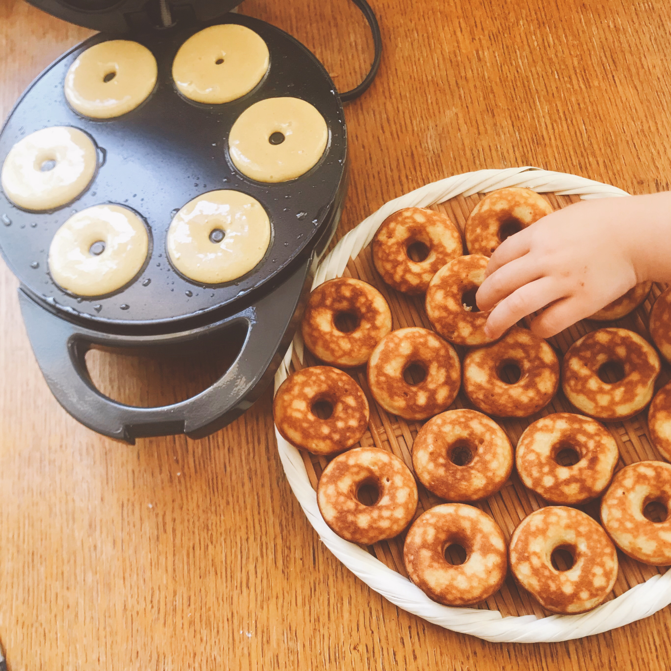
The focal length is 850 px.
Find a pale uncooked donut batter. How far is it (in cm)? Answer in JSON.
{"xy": [210, 241], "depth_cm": 57.3}
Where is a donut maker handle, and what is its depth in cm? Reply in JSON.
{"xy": [184, 414], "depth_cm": 53.6}
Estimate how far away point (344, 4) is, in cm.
75.0
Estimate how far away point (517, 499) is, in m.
0.589
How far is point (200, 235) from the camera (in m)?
0.573
